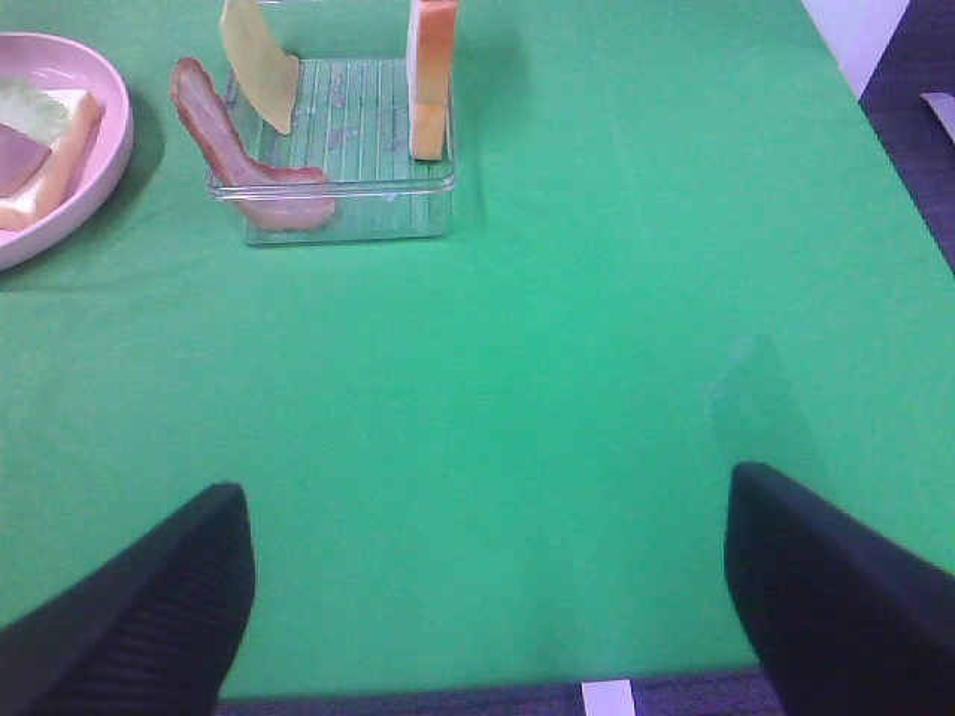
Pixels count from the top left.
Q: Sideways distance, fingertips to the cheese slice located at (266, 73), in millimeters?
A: left: 126 millimeters
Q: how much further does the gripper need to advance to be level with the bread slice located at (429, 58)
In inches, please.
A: 13.1 inches
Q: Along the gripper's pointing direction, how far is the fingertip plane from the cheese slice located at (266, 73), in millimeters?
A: 409 millimeters
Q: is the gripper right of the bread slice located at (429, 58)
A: yes
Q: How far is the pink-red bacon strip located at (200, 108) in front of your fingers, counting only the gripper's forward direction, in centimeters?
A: 30.7 centimeters
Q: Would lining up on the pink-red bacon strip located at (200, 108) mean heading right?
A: no
